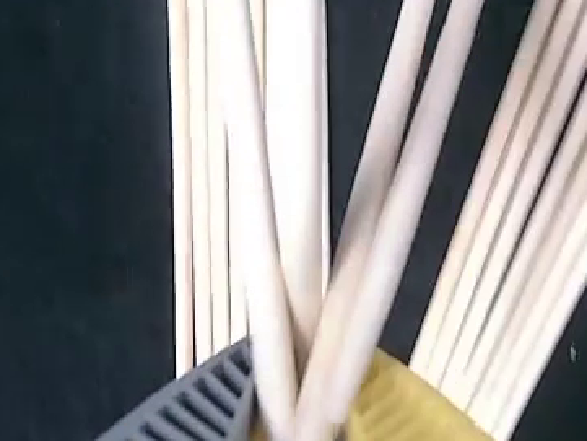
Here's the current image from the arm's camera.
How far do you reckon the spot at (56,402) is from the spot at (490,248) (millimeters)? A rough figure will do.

roughly 151 millimetres

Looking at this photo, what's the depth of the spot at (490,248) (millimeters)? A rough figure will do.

The camera is 219 millimetres from the spot at (490,248).

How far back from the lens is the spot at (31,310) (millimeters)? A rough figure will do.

244 millimetres.

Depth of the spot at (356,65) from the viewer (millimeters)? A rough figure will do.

Approximately 212 millimetres.

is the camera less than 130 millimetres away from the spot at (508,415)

nope

